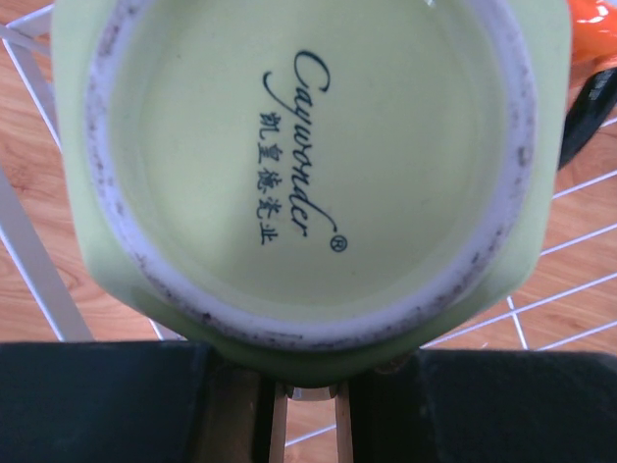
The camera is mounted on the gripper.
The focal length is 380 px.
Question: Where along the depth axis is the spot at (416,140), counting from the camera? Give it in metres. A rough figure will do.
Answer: 0.07

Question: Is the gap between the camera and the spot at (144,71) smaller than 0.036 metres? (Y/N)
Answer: N

